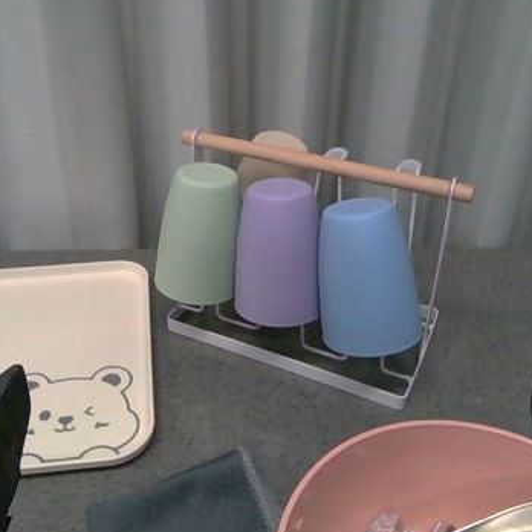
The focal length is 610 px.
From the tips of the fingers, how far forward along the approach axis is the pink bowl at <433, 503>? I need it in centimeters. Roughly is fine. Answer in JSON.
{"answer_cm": 16}

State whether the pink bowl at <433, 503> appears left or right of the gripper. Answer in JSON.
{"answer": "right"}

